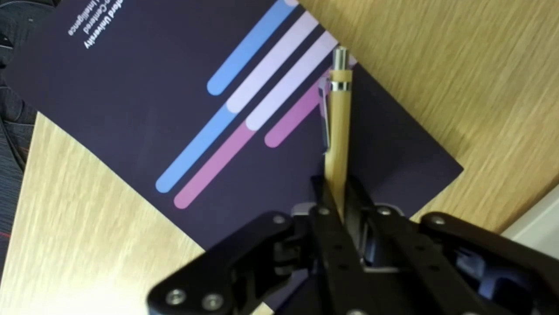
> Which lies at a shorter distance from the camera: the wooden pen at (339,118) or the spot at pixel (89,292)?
That's the wooden pen at (339,118).
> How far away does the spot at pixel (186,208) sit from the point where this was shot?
The depth is 18.5 centimetres.
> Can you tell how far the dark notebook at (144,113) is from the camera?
Roughly 17.3 centimetres.
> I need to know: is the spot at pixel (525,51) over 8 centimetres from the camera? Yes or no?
Yes
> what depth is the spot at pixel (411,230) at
About 11.0 centimetres.
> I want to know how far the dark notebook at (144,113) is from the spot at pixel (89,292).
13.3 centimetres or so.
